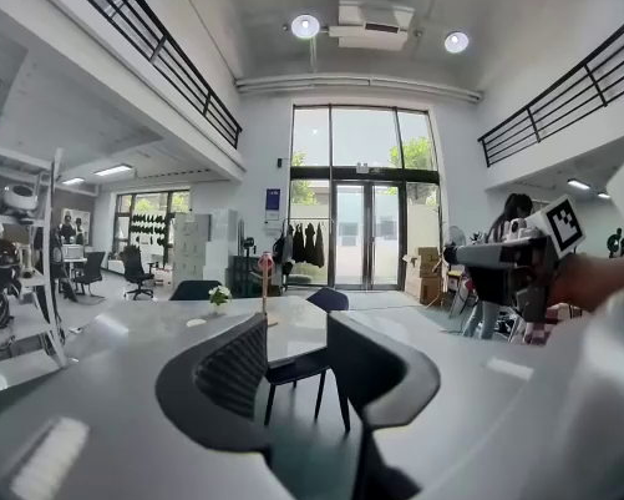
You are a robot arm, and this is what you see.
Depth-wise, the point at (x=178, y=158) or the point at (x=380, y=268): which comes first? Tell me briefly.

The point at (x=178, y=158).

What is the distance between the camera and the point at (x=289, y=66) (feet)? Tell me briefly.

11 feet.

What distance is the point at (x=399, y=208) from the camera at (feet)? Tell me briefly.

It's about 13 feet away.

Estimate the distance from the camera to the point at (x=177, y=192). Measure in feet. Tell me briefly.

It's about 13 feet away.

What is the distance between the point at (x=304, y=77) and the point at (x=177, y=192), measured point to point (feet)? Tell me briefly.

Best guess: 14 feet.

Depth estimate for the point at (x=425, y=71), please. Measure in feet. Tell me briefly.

Close to 10 feet.

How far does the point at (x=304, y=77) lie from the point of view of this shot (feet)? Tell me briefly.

Depth: 10 feet.

